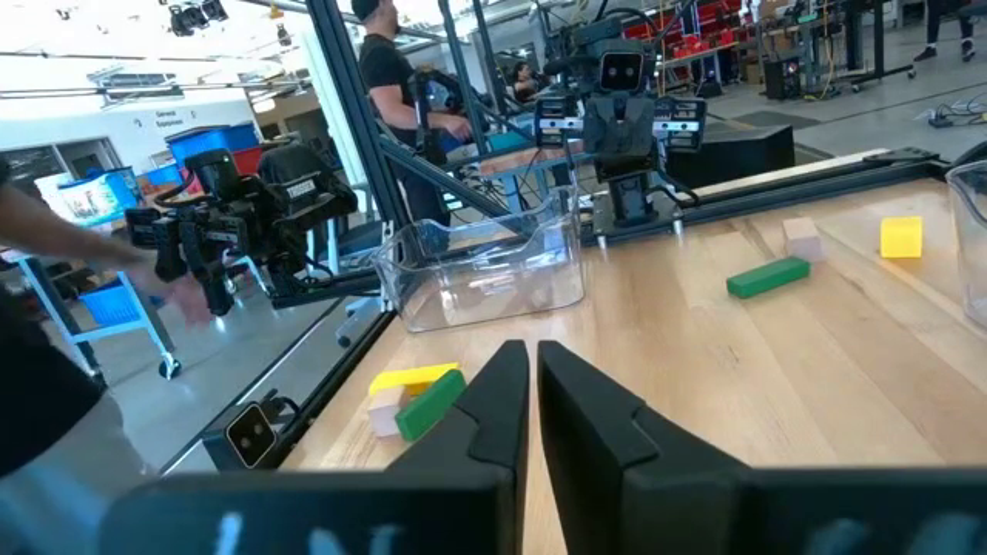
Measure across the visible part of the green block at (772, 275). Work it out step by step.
Physical size ≈ 8.0 cm
Endpoints: (730, 290), (807, 263)
Size in pixels = √((807 - 730)² + (290 - 263)²) = 82 px
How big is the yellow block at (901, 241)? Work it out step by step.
Physical size ≈ 3.8 cm
Endpoints: (901, 218), (901, 258)
Size in pixels = 258 - 218 = 40 px
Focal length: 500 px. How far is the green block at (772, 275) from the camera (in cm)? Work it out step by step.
Depth = focal length · physical size / size in pixels = 500 · 8.0 / 82 = 48.8 cm
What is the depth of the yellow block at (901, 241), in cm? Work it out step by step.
Depth = focal length · physical size / size in pixels = 500 · 3.8 / 40 = 47.5 cm
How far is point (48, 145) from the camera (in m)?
4.31
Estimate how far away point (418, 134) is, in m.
1.95
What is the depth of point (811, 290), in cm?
45.4
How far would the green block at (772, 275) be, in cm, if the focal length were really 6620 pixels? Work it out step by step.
Depth = focal length · physical size / size in pixels = 6620 · 8.0 / 82 = 645.9 cm
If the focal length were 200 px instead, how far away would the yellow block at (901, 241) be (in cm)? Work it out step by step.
Depth = focal length · physical size / size in pixels = 200 · 3.8 / 40 = 19.0 cm
